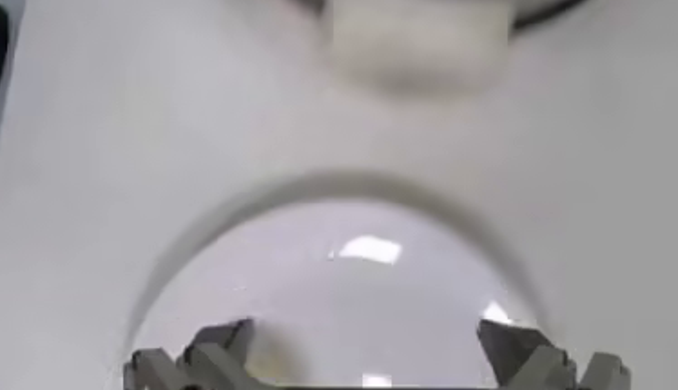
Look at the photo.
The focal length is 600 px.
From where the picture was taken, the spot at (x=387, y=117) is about 0.445 metres away.
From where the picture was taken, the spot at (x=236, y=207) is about 0.432 metres away.
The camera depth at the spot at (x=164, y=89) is 0.436 metres.
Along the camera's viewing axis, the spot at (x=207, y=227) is 0.430 metres out.
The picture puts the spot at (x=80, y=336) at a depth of 0.419 metres.
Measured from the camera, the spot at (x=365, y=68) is 0.445 metres away.
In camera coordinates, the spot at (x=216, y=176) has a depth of 0.433 metres.
